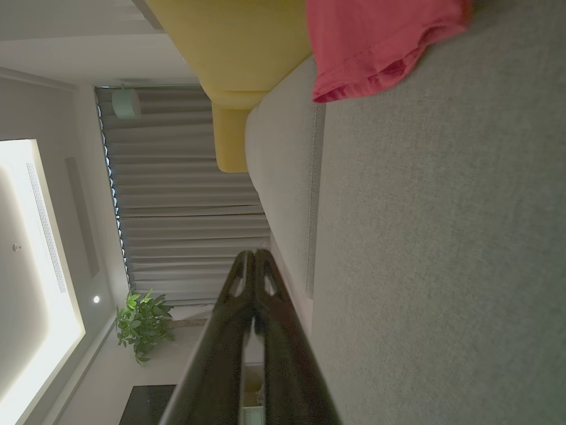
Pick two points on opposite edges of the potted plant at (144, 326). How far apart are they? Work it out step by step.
Actual size: about 57.3 cm
Edges: (118, 329), (168, 325)
Apparent size = sqrt((168 - 118)^2 + (329 - 325)^2) = 50 px
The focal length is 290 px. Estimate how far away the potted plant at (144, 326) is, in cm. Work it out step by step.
Depth = focal length * actual size / apparent size = 290 * 57.3 / 50 = 332.3 cm
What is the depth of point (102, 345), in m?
3.540
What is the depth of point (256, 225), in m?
3.992
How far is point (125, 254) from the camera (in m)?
4.033
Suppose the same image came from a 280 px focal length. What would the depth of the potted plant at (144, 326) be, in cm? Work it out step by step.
Depth = focal length * actual size / apparent size = 280 * 57.3 / 50 = 320.9 cm
